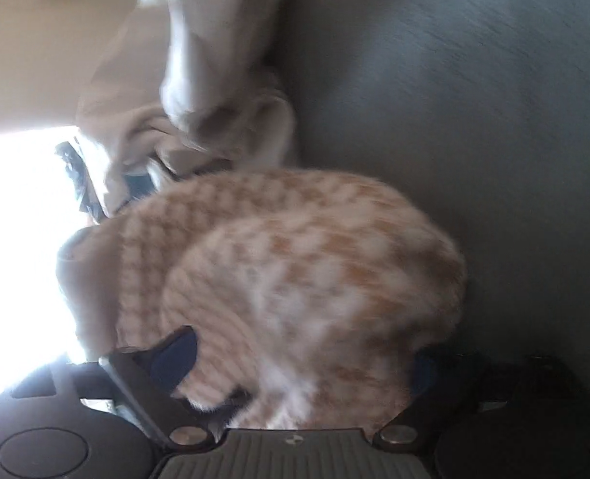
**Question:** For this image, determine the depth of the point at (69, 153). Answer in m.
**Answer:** 1.5

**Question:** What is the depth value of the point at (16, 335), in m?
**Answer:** 1.8

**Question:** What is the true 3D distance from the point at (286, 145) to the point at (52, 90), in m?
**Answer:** 1.6

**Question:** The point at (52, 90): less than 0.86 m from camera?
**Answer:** no

